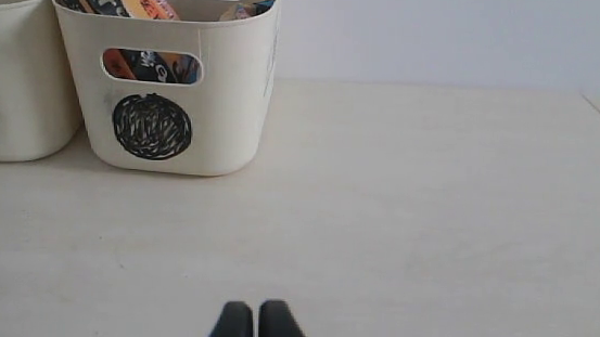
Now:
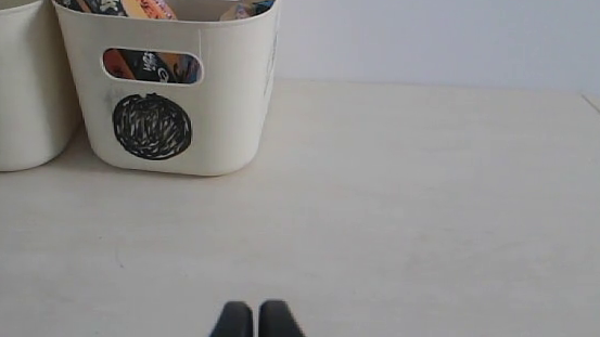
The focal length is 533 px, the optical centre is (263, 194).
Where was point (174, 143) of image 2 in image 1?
[173, 143]
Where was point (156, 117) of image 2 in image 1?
[156, 117]
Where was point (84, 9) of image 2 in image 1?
[82, 4]
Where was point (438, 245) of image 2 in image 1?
[438, 246]
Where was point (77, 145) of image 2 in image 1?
[77, 145]
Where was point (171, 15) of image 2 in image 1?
[173, 15]
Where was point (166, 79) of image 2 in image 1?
[165, 77]
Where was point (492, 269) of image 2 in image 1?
[491, 270]
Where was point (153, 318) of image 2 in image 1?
[153, 318]
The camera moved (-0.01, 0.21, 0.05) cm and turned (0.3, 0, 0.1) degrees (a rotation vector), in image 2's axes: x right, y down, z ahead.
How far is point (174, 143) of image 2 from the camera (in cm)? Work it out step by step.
Match in image 1: (173, 143)
Lens distortion: small
Corrected for the turn = (173, 143) rotated by (-0.3, 0, -0.1) degrees = (173, 146)
Parallax in y = 146 - 143 = 3 px, too small to triangulate
Depth: about 45.8 cm
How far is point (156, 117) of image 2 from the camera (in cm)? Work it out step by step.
Match in image 1: (156, 117)
Lens distortion: small
Corrected for the turn = (156, 117) rotated by (-0.3, 0, -0.1) degrees = (156, 120)
Parallax in y = 120 - 117 = 3 px, too small to triangulate
Depth: about 44.4 cm
